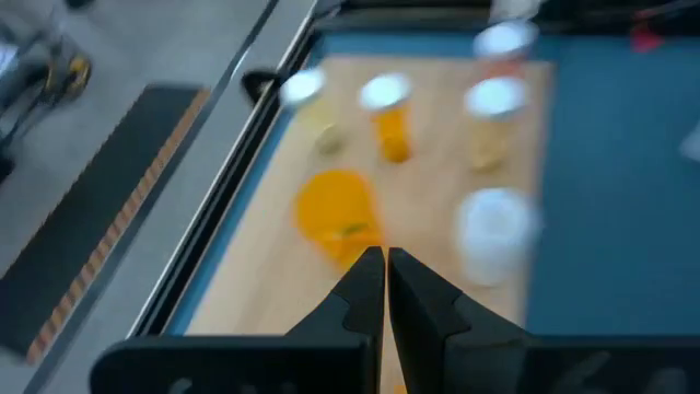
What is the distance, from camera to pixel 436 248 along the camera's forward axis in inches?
8.80

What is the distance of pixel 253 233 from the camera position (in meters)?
0.259

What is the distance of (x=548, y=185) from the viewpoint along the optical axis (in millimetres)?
378

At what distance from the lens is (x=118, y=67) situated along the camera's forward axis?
7.539ft

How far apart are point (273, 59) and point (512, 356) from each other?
2.187 meters

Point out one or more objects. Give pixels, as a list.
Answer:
- large orange bottle (340,213)

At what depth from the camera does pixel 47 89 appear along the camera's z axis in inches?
91.87

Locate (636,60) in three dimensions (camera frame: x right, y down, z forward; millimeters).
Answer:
(346, -171, 428)

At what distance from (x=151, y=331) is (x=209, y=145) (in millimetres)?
1518

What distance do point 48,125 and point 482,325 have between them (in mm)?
2869

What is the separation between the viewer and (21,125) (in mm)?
2233

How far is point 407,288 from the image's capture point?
7.8 centimetres

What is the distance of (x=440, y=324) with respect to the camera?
6.2 centimetres

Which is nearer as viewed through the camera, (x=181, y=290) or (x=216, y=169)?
(x=181, y=290)

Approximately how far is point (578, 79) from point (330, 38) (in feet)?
1.200

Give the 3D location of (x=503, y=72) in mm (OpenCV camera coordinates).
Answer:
(97, -83, 228)

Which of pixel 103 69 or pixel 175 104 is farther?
pixel 103 69

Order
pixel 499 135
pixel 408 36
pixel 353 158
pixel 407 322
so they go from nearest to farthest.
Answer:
pixel 407 322 < pixel 499 135 < pixel 353 158 < pixel 408 36
